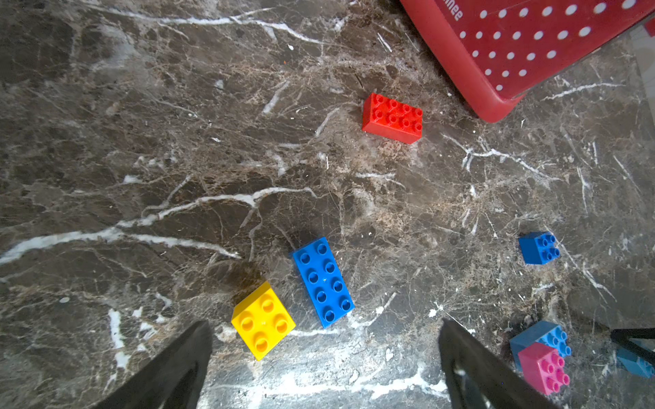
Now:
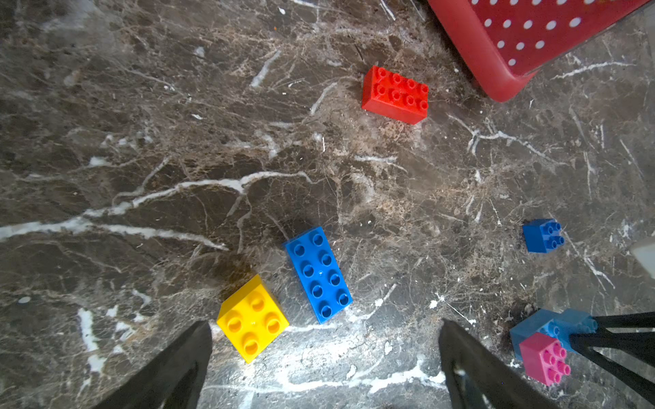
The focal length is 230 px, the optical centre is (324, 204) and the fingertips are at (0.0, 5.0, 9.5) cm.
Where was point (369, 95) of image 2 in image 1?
[368, 119]
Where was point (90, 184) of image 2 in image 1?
[123, 199]
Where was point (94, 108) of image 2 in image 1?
[129, 133]
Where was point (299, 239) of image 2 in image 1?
[304, 249]
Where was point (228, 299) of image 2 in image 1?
[239, 303]
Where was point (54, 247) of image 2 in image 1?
[91, 254]
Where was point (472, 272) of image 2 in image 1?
[470, 282]
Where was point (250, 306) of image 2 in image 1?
[261, 307]
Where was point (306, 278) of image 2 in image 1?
[311, 284]
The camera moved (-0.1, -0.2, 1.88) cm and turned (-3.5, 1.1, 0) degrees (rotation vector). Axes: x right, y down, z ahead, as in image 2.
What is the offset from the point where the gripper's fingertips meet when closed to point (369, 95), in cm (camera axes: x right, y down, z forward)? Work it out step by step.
Same point in image 1: (368, 119)
Lens distortion: small
Without the rotation = (368, 119) rotated by (3.5, -1.1, 0) degrees = (364, 103)
Parallax in y = 103 − 95 = 8 px, too small to triangulate
Estimated depth ≈ 21.4 cm
Right of the camera ≈ 4.1 cm
Down from the camera ≈ -9.5 cm
Offset = (right, down, depth) − fingertips = (4.1, -9.5, 21.4) − (0.0, 5.0, 9.5) = (4.1, -14.5, 11.9) cm
Would the fingertips close on that exact spot? no
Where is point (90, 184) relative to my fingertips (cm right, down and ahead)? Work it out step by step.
Same point in image 1: (123, 199)
Lens distortion: small
Without the rotation = (123, 199) rotated by (3.5, -1.1, 0) degrees = (114, 185)
Parallax in x = 114 − 90 = 24 px
Pixels from centre = 114 − 324 = -210 px
Depth = (focal length × move right − pixels from centre × move ahead) ÷ parallax = (230 × (-0.1) − (-210) × 1.88) ÷ 24 = (-23 − (-394.8)) ÷ 24 = 371.8 ÷ 24 = 15.5 cm
Right of the camera = (x − centre x) × depth ÷ focal length = (90 − 324) × 15.5 ÷ 230 = -15.8 cm
Down from the camera = (y − centre y) × depth ÷ focal length = (184 − 204) × 15.5 ÷ 230 = -1.3 cm
Offset = (right, down, depth) − fingertips = (-15.8, -1.3, 15.5) − (0.0, 5.0, 9.5) = (-15.8, -6.3, 6.0) cm
Would the fingertips close on that exact spot? no
